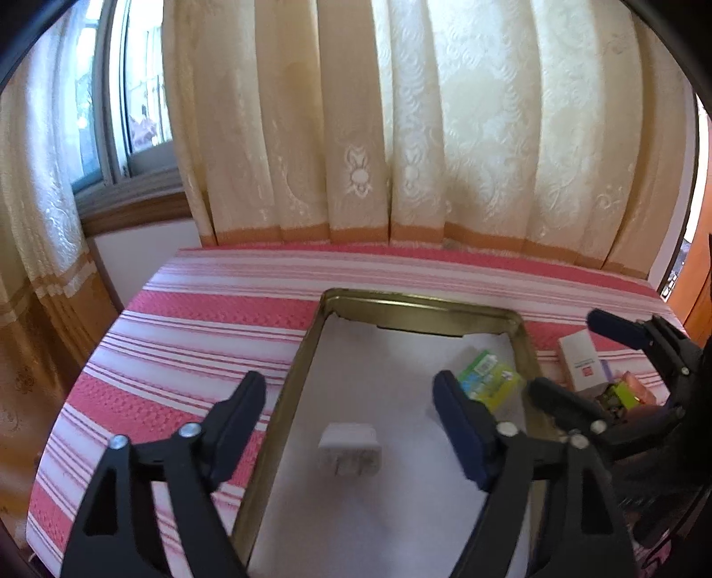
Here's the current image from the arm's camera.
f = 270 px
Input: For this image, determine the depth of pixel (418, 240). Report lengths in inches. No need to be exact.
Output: 17 in
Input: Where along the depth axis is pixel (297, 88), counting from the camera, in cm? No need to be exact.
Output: 27 cm
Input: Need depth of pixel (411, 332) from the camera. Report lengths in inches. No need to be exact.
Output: 11 in
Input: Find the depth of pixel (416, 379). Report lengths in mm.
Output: 230 mm
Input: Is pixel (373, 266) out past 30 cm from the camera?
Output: yep
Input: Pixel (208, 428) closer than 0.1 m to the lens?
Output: yep
